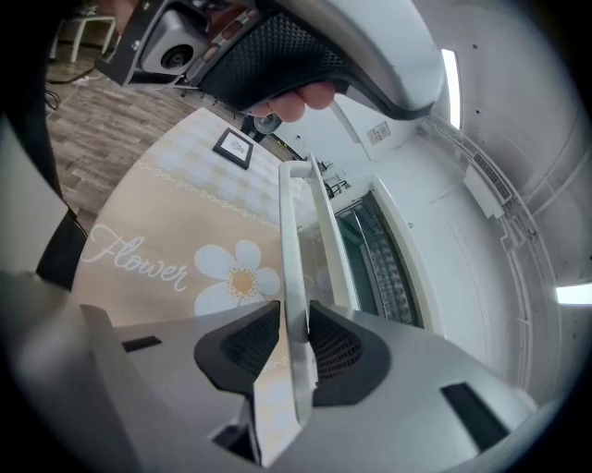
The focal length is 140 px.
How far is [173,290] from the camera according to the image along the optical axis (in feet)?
0.494

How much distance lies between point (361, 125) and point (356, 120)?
16.4 cm

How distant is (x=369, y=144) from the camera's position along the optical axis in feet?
9.169

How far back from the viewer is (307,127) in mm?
2487

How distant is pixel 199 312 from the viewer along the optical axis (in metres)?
0.165

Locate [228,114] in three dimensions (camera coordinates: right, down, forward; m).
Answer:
(-1.150, -2.037, 1.766)

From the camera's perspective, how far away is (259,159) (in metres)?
0.452

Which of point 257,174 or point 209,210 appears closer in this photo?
point 209,210

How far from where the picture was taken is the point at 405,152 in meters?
2.601

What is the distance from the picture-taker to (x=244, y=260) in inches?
10.42

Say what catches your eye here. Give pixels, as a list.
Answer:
- flower mat [156, 248]
- white handle [294, 241]

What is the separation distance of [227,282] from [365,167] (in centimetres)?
409.4

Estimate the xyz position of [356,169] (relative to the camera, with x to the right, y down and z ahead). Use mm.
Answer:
(1623, -1806, 3466)

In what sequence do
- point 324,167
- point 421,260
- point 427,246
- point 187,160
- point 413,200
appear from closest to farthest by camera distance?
point 421,260 → point 187,160 → point 427,246 → point 413,200 → point 324,167

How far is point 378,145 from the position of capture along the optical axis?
9.180ft

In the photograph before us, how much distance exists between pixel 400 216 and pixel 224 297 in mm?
321

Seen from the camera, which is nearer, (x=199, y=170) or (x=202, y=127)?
(x=199, y=170)

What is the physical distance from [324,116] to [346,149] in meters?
0.971
